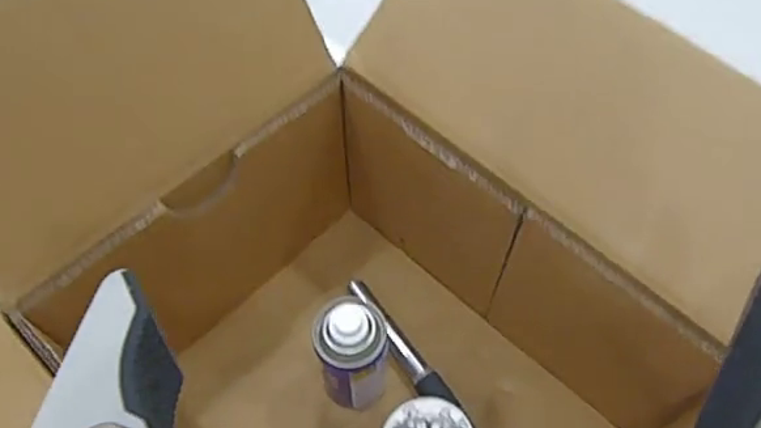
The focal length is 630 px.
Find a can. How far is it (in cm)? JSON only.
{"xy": [349, 337], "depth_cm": 35.7}
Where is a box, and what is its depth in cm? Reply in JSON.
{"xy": [558, 193], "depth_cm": 35.7}
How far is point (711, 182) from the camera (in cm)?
33.4
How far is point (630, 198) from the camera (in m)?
0.346
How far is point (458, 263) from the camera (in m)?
0.460
